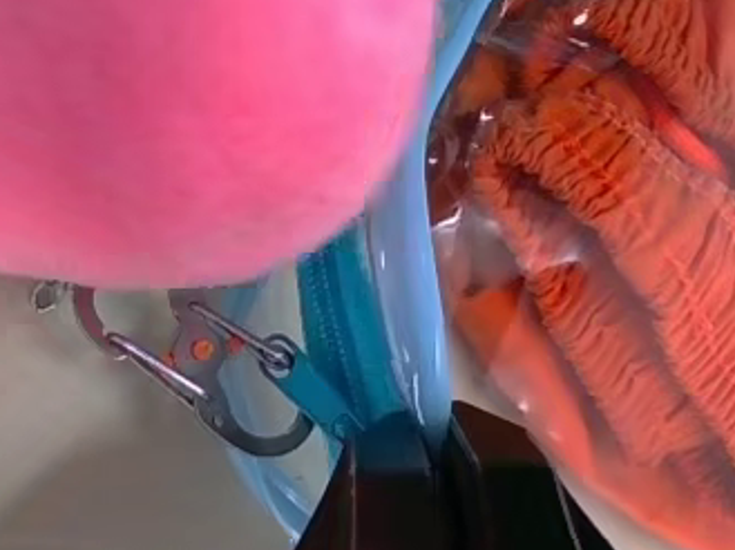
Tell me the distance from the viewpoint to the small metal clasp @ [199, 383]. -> about 4.5 inches
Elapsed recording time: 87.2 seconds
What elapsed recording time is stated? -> The stated elapsed recording time is 87.2 seconds.
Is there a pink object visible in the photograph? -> Yes, a pink object is visible.
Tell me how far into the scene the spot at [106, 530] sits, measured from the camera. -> about 4.3 inches
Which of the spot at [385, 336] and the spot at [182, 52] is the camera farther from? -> the spot at [385, 336]
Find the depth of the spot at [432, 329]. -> about 3.7 inches
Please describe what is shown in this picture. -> The picture shows a close view of dark gripper fingers at the blue edge of a clear zippered pouch holding gathered orange material, with a metal double-ended clip attached to the zipper and a smooth pink object at the upper left.
